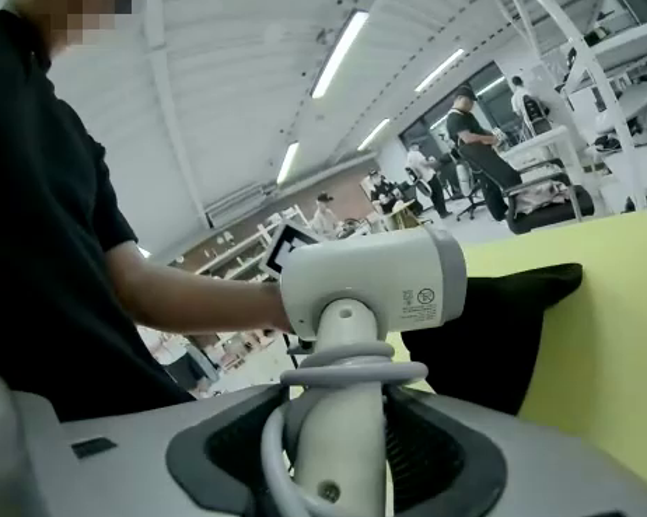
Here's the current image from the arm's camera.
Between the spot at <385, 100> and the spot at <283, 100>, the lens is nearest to the spot at <283, 100>.
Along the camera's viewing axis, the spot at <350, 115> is 4.2 m out.
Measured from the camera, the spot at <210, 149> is 2.8 m away.
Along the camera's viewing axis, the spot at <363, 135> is 5.2 m out.
